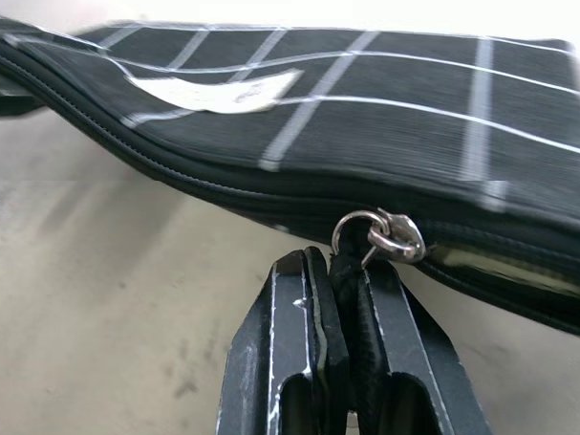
Looking at point (502, 115) and point (481, 292), the one further back is point (502, 115).
Point (529, 61) lies at roughly 12 centimeters from the camera.
The estimated depth of point (266, 345) from the camera is 6 centimeters.
Measured from the camera, the farther of point (43, 215) and point (149, 110) is point (43, 215).
The segment joining point (529, 61) and point (502, 115) has a length of 4 centimeters.
The z-distance from the camera to point (248, 182) is 9 centimeters.
The straight-line distance between point (43, 215) and point (149, 110) is 11 centimeters.
